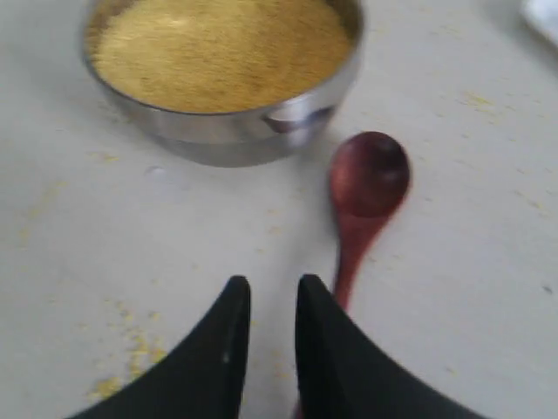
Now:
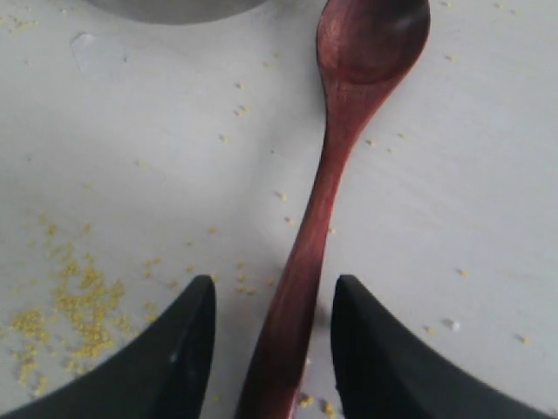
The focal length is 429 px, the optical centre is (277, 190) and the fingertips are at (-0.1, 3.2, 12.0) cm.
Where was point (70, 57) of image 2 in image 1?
[144, 184]
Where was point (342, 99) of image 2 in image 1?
[350, 226]
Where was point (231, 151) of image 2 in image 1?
[266, 260]
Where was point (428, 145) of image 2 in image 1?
[418, 266]
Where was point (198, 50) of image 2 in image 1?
[241, 184]
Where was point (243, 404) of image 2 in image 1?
out of view
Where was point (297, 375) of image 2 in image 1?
out of view
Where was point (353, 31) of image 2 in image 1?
[357, 178]
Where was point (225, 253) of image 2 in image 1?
[262, 343]
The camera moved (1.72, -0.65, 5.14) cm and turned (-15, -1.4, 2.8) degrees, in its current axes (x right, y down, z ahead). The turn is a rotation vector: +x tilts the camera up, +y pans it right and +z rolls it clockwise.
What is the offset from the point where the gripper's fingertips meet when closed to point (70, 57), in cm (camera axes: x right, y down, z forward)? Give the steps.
Same point in image 1: (144, 184)
Lens distortion: small
With the camera's turn undone = (144, 184) rotated by (15, 1.4, -2.8) degrees = (148, 76)
Shift in x = 148 - 70 = 78 px
Pixels from centre = 148 - 277 = -129 px
Depth = (focal length × move right - pixels from centre × move ahead) / shift = (429 × 1.72 - (-129) × 5.14) / 78 = (737.88 - (-663.06)) / 78 = 1400.94 / 78 = 18.0 cm
Right of the camera = (x - centre x) × depth / focal length = (70 - 277) × 18.0 / 429 = -8.7 cm
Down from the camera = (y - centre y) × depth / focal length = (57 - 190) × 18.0 / 429 = -5.6 cm
Offset = (right, down, depth) - fingertips = (-8.7, -5.6, 18.0) - (-0.1, 3.2, 12.0) = (-8.6, -8.8, 6.0) cm
Between the fingers? no
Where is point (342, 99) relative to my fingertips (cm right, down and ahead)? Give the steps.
Same point in image 1: (350, 226)
Lens distortion: small
With the camera's turn undone = (350, 226) rotated by (15, 1.4, -2.8) degrees = (361, 109)
Shift in x = 361 - 342 = 19 px
Pixels from centre = 361 - 277 = 84 px
Depth = (focal length × move right - pixels from centre × move ahead) / shift = (429 × 1.72 - 84 × 5.14) / 19 = (737.88 - 431.76) / 19 = 306.12 / 19 = 16.1 cm
Right of the camera = (x - centre x) × depth / focal length = (342 - 277) × 16.1 / 429 = 2.4 cm
Down from the camera = (y - centre y) × depth / focal length = (99 - 190) × 16.1 / 429 = -3.4 cm
Offset = (right, down, depth) - fingertips = (2.4, -3.4, 16.1) - (-0.1, 3.2, 12.0) = (2.5, -6.6, 4.1) cm
Between the fingers? no
